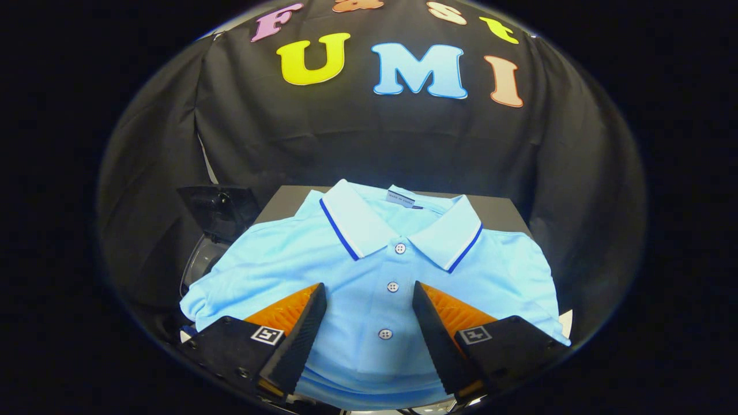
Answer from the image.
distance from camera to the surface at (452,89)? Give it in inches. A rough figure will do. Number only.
20
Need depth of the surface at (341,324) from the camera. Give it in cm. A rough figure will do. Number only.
12
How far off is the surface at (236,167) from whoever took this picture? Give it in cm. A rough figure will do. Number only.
73
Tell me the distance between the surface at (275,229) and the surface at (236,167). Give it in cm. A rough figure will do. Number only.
84
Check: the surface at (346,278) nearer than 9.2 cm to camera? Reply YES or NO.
NO
